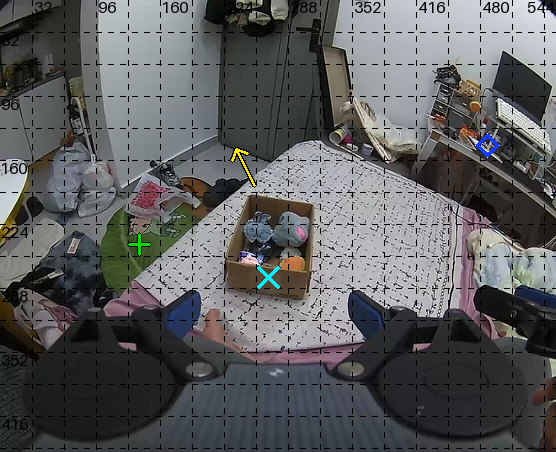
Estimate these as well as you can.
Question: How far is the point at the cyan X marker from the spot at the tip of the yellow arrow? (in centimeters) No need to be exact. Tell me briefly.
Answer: Best guess: 165 cm.

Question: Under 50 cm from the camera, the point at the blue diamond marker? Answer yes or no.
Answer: no

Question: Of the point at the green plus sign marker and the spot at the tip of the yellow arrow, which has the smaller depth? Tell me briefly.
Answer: Closer: the point at the green plus sign marker

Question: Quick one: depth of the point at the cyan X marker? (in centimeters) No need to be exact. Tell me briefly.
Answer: About 46 cm.

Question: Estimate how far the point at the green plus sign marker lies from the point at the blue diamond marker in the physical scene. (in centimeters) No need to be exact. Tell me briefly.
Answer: Roughly 171 cm in a straight line.

